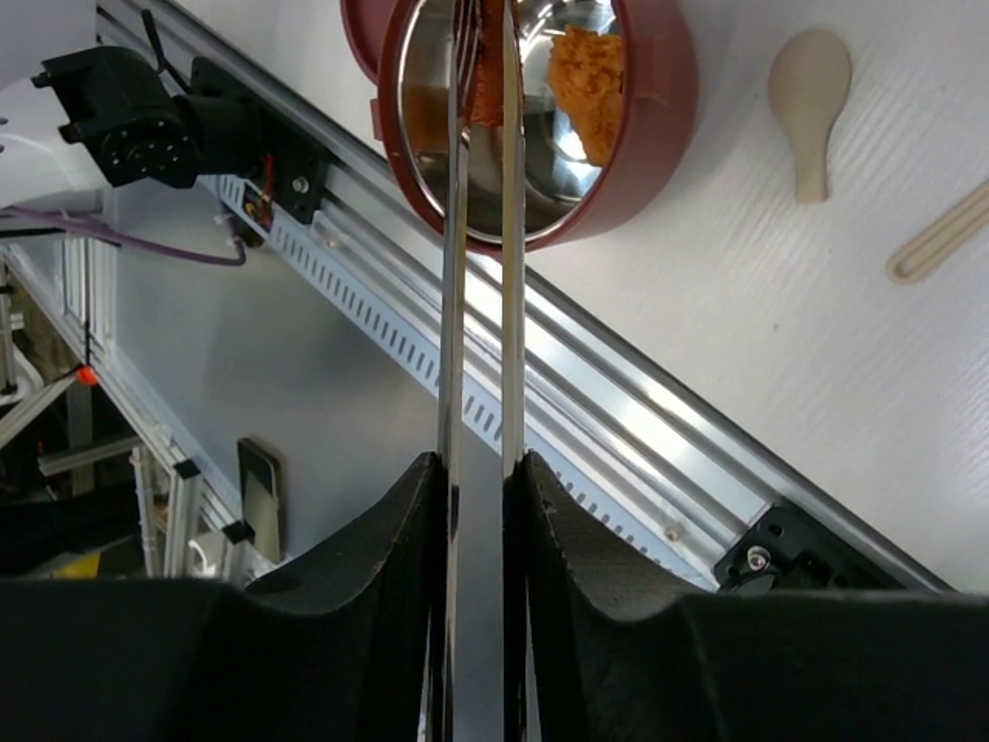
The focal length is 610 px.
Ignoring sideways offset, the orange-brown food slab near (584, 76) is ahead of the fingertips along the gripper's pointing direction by 23.2 cm.
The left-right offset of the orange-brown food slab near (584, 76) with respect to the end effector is 5.0 cm to the right.
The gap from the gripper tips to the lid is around 38.6 cm.
